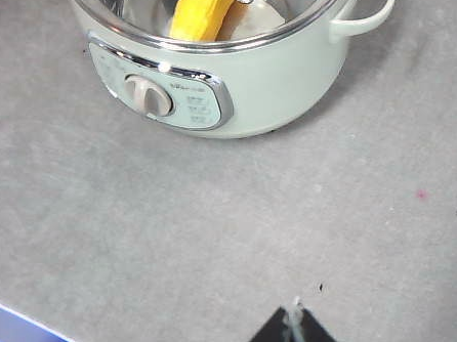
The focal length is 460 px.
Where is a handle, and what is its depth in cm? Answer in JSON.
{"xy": [343, 28], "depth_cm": 35.9}
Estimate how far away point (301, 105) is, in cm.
42.3
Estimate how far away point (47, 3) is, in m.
0.501
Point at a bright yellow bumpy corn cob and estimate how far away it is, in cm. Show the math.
Position in the image: (202, 5)
Opposite edges: (174, 12), (226, 12)
Apparent span = 226 − 174 = 52 px
Real span ≈ 4.8 cm
Distance from the camera = focal length × real span / apparent span = 460 × 4.8 / 52 = 42.5 cm
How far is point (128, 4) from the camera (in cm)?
43.8
